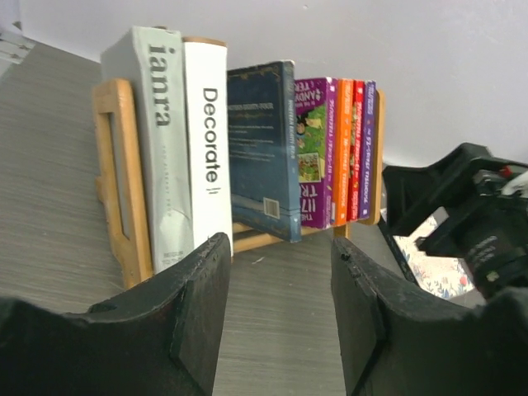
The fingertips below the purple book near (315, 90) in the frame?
Yes.

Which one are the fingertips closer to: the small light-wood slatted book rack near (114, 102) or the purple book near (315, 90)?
It's the small light-wood slatted book rack.

